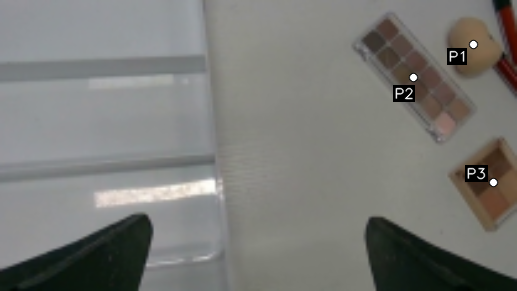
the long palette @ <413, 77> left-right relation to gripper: Right
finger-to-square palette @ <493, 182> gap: 29.7 centimetres
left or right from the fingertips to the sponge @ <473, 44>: Right
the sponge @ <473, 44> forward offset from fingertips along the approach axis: 23.1 centimetres
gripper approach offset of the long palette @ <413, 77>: 21.8 centimetres
